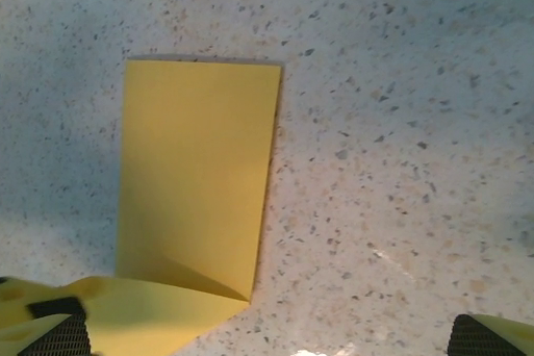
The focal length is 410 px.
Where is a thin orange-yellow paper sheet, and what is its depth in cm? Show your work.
Position in the image: (197, 118)
Edges: (190, 340), (203, 62)
Size in pixels = √((203 - 190)² + (340 - 62)²) = 278 px
Physical size ≈ 12.5 cm
Depth = focal length × physical size / size in pixels = 410 × 12.5 / 278 = 18.4 cm
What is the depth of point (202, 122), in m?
0.182
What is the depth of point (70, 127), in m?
0.248
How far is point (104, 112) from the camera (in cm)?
22.5
